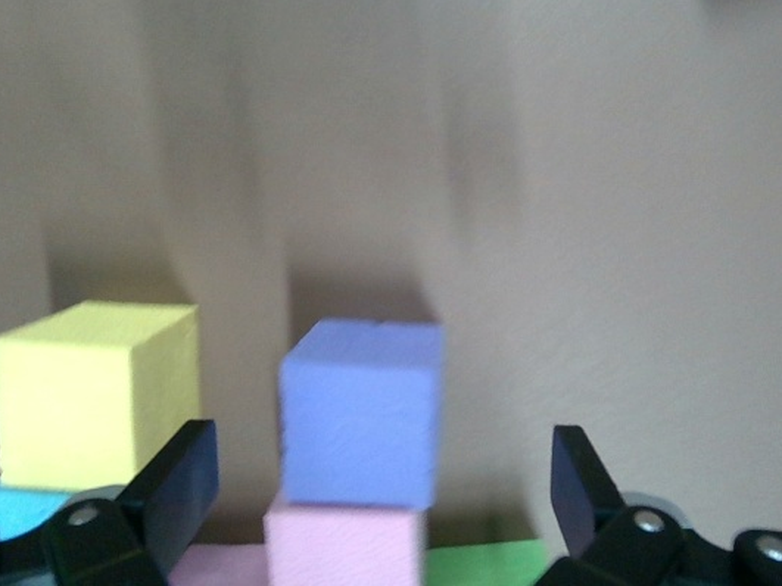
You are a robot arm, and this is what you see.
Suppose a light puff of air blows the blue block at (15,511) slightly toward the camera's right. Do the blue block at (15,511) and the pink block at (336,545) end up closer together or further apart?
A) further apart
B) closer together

B

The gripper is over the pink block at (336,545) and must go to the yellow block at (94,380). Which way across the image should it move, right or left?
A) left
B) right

A

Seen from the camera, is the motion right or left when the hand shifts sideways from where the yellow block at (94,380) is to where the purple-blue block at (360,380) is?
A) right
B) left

A

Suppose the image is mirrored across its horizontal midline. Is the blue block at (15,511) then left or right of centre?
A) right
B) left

B

